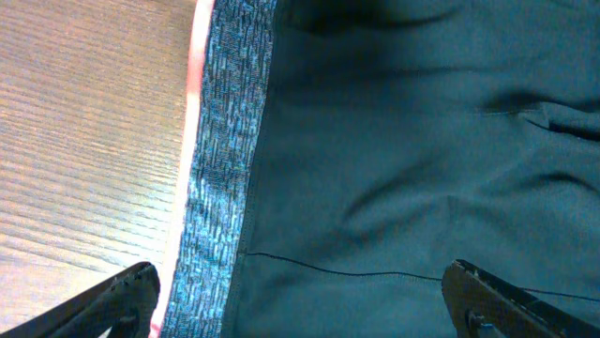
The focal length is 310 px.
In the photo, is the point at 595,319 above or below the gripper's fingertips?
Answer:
below
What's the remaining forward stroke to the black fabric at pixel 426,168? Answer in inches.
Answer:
approx. 4.9 in
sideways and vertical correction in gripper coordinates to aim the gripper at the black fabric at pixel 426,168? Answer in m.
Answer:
right 0.089 m; down 0.022 m
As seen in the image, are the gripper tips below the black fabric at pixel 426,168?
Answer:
yes
